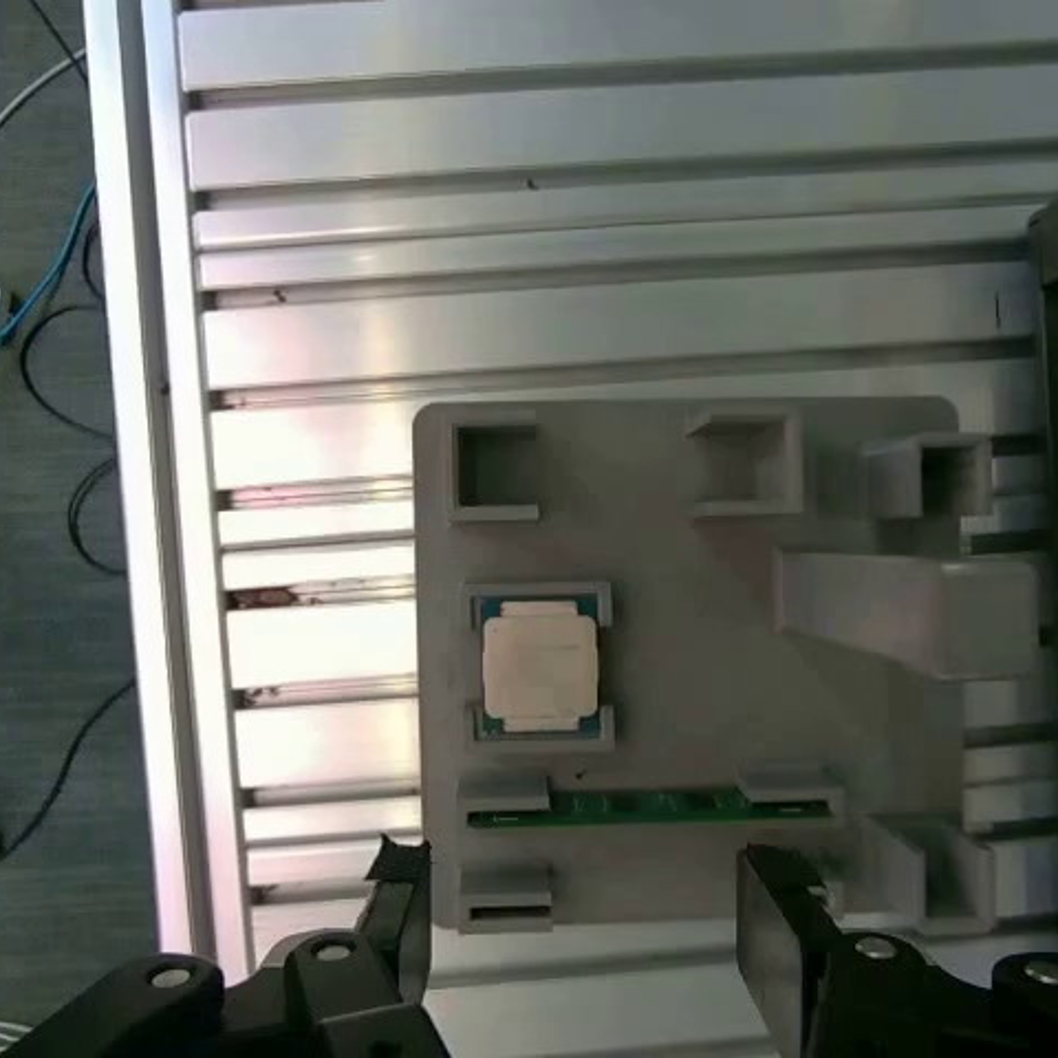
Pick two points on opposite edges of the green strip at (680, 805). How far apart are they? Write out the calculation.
Physical span ~ 13.1 cm
Edges: (474, 812), (822, 801)
Apparent span = sqrt((822 - 474)**2 + (812 - 801)**2) = 348 px
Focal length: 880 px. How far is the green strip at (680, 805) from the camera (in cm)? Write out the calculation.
Depth = focal length * physical span / apparent span = 880 * 13.1 / 348 = 33.1 cm
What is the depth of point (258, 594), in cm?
35.1
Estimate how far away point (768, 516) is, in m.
0.346
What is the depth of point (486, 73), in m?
0.347
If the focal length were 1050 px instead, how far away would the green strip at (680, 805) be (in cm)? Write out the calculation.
Depth = focal length * physical span / apparent span = 1050 * 13.1 / 348 = 39.5 cm
